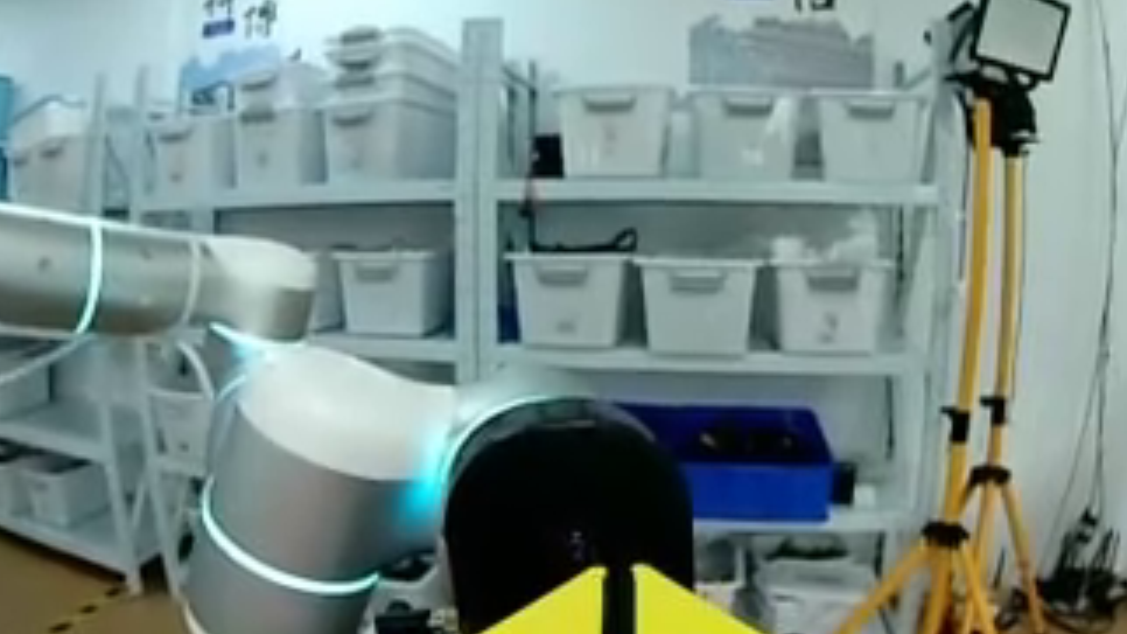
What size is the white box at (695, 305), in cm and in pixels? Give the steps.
Physical size ≈ 24.7 cm
Opposite edges: (647, 303), (752, 308)
Size in pixels = √((752 − 647)² + (308 − 303)²) = 105 px
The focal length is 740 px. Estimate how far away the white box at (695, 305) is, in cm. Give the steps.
Distance from the camera = focal length × physical size ÷ size in pixels = 740 × 24.7 ÷ 105 = 174.1 cm
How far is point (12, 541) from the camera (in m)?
2.25
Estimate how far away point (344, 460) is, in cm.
30.4
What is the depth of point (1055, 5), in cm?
138.5
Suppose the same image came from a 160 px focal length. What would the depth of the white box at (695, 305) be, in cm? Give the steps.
Distance from the camera = focal length × physical size ÷ size in pixels = 160 × 24.7 ÷ 105 = 37.6 cm
